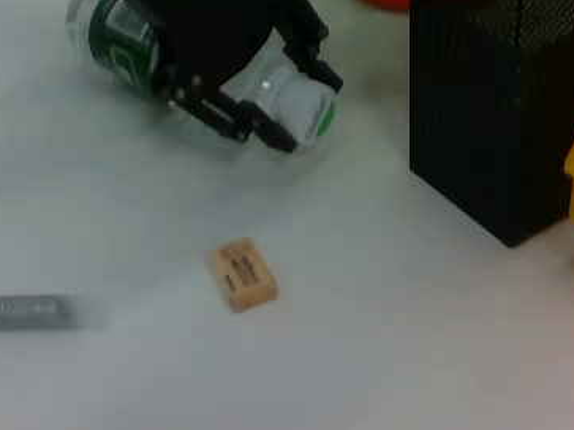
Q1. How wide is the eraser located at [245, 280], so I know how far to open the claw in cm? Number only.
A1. 2.3

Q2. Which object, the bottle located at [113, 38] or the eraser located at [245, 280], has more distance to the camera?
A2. bottle

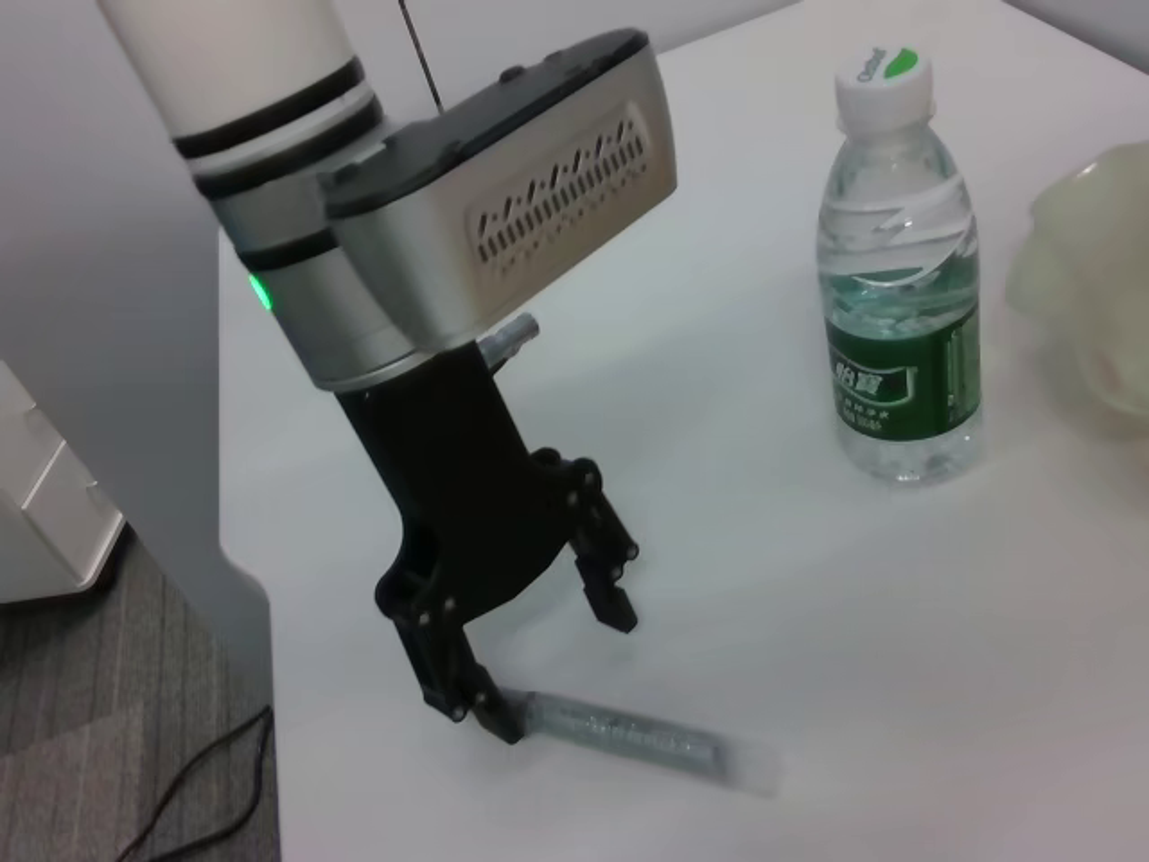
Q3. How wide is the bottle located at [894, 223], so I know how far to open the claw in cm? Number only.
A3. 5.7

